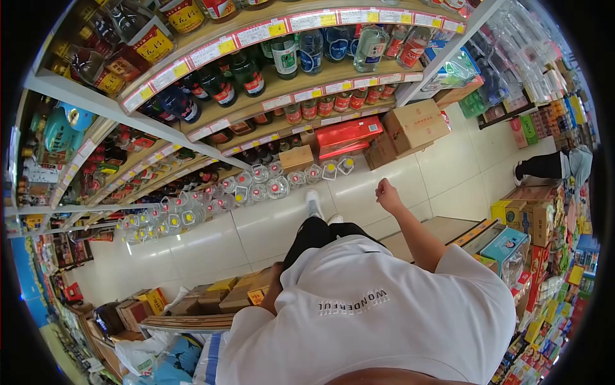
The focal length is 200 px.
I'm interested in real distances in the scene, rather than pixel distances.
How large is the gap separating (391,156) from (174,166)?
3.824 ft

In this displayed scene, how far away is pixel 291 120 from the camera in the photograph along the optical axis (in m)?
0.767

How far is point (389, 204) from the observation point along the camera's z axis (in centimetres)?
57.2

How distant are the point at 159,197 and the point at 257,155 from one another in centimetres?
87.1

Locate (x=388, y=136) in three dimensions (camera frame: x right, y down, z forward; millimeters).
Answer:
(454, -315, 993)

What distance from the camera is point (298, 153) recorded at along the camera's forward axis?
3.756 feet

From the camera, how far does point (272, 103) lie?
550 millimetres

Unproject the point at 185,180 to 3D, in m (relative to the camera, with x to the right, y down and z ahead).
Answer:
(-0.852, -0.096, 1.209)

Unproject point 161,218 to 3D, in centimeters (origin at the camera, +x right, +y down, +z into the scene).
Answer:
(-128.3, 22.1, 139.3)

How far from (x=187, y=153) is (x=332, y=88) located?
2.371 feet

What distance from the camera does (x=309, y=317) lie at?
9.76 inches

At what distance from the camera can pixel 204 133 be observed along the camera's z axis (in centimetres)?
56.6

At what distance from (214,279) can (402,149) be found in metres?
1.784

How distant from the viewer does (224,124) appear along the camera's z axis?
0.564m

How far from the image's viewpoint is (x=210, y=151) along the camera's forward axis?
78.8 centimetres

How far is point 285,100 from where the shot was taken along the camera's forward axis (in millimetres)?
552

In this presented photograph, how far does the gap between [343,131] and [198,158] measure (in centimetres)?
73.7
